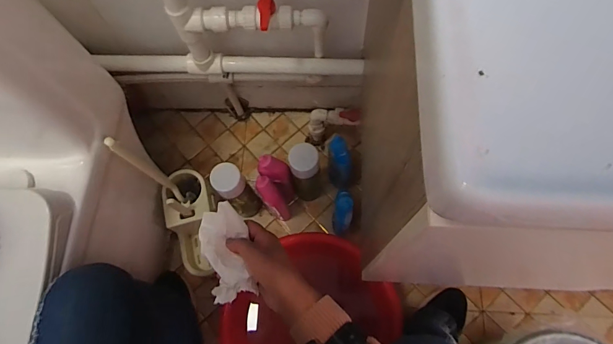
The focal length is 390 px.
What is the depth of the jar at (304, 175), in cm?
90.0
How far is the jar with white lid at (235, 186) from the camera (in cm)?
88.5
